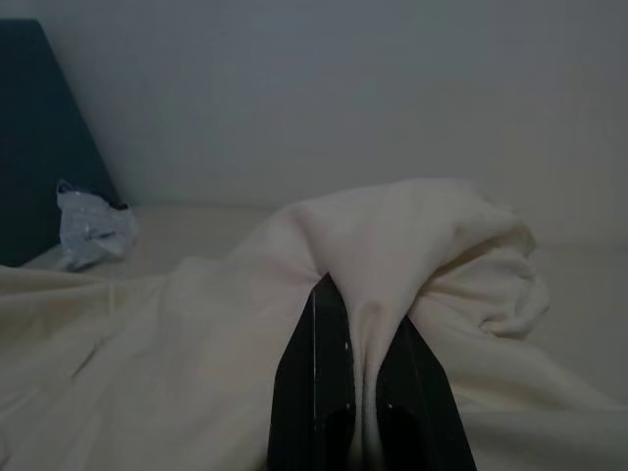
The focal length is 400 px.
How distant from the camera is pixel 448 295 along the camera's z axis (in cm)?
11.4

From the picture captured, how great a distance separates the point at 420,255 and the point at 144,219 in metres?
0.982

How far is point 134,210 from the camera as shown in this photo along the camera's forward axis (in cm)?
101.7

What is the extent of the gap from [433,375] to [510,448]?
0.042 meters

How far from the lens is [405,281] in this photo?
3.44 inches

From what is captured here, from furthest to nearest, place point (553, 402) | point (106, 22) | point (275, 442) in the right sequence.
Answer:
point (106, 22) → point (553, 402) → point (275, 442)

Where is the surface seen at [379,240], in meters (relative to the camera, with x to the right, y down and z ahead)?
(0.016, 0.002, 0.098)

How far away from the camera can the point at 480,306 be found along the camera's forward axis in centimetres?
11.5

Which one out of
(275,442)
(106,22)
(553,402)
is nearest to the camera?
(275,442)

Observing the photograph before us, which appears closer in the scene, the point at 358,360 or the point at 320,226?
the point at 358,360

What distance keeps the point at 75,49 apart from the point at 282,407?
1.069m

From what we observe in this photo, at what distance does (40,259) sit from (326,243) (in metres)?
0.977

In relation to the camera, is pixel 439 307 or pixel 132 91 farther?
pixel 132 91

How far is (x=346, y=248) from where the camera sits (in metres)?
0.098

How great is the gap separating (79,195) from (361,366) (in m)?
1.002

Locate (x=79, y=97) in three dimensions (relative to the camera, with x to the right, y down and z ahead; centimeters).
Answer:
(-55.5, -31.7, 94.7)

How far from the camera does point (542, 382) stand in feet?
0.341

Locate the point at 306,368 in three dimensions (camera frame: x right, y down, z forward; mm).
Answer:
(-1, 24, 70)

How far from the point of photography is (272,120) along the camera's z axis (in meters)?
0.839

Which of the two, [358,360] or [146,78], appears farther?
[146,78]

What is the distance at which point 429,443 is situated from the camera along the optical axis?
6.1 centimetres

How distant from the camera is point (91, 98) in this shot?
3.086 feet
